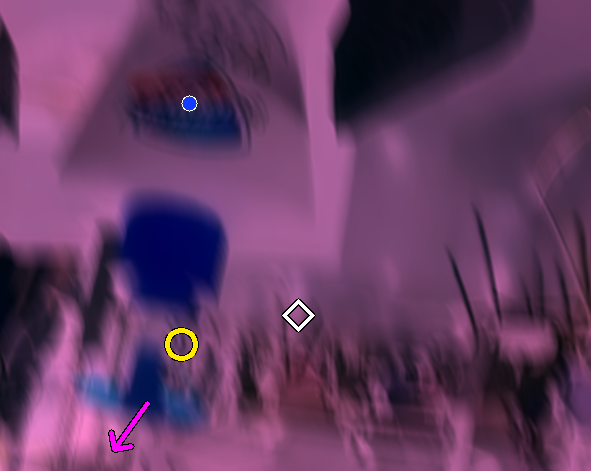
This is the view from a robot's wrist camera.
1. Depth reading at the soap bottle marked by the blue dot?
0.07 m
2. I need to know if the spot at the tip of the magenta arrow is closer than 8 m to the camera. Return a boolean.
true
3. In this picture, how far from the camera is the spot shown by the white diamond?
3.28 m
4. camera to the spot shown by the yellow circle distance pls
4.32 m
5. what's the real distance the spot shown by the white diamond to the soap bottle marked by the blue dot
3.31 m
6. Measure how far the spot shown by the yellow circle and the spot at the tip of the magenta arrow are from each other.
2.13 m
